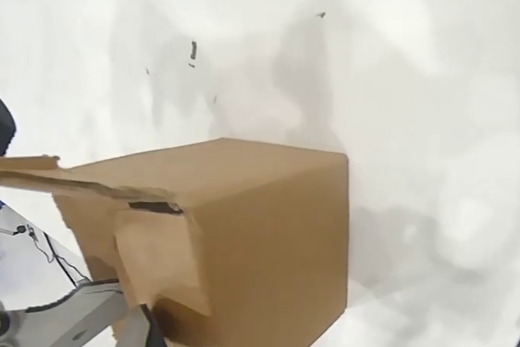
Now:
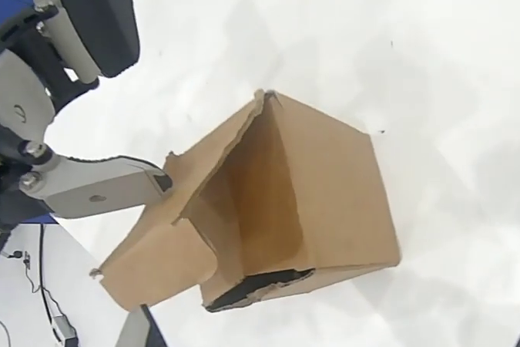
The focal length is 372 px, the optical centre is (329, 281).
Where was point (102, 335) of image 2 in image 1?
hidden
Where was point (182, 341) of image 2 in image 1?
hidden
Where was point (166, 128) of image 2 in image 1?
[66, 81]
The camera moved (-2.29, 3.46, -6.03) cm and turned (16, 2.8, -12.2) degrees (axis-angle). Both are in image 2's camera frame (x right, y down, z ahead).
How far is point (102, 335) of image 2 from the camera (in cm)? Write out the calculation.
Match in image 1: hidden, so can't triangulate
Estimated depth ≈ 207.5 cm
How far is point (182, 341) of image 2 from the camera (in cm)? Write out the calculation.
Match in image 1: hidden, so can't triangulate
Estimated depth ≈ 35.2 cm
